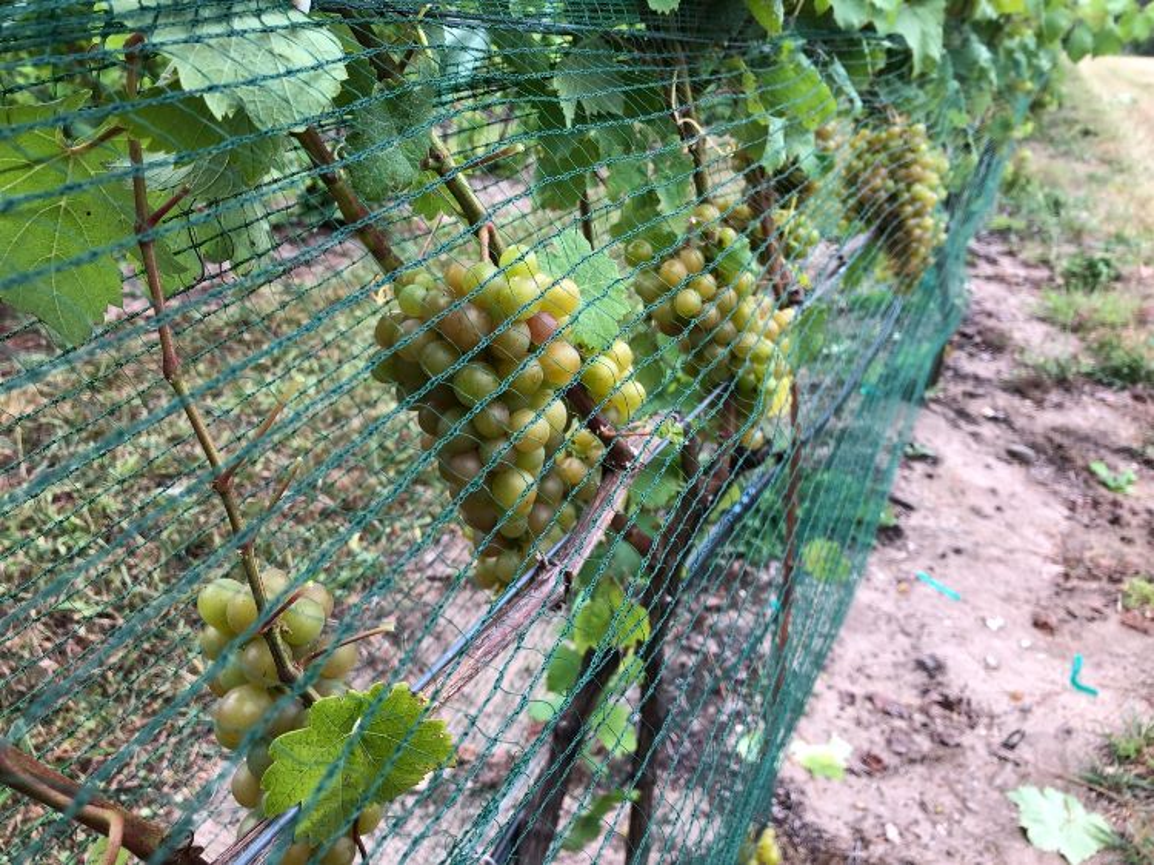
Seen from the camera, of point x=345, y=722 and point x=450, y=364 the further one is point x=450, y=364.
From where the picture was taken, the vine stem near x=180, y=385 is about 548 mm away.
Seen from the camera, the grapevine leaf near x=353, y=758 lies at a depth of 569 mm.
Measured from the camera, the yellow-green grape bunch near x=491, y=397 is 640 mm away.
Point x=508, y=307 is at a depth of 658 mm.
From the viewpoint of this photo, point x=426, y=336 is 653 mm away.
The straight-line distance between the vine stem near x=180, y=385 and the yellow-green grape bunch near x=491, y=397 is 159 mm.
